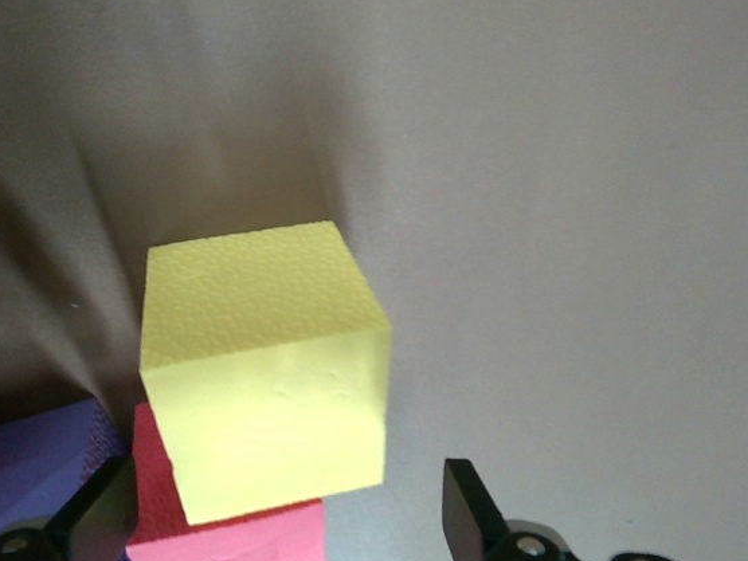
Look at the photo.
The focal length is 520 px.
The sideways direction that takes the gripper away from the red block @ 259,560 is right.
The vertical direction in the picture that takes the red block @ 259,560 to the yellow block @ 266,360 is up.
